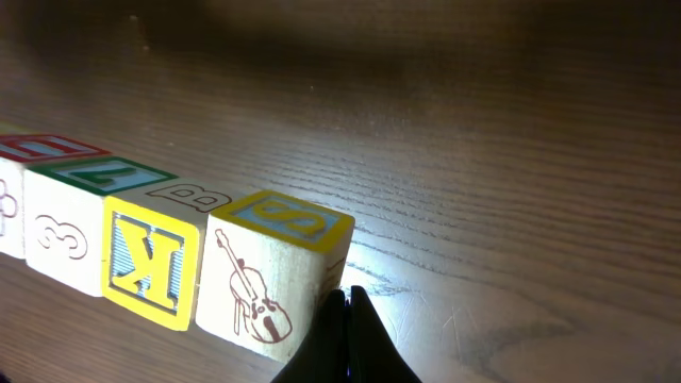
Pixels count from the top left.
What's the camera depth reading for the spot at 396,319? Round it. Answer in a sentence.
The spot at 396,319 lies at roughly 20 cm from the camera.
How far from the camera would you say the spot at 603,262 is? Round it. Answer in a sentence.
The camera is separated from the spot at 603,262 by 17 cm.
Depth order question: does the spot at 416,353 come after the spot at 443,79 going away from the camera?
yep
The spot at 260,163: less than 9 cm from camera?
nope
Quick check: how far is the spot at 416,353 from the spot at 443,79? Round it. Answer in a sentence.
The segment joining the spot at 416,353 and the spot at 443,79 has a length of 16 cm.
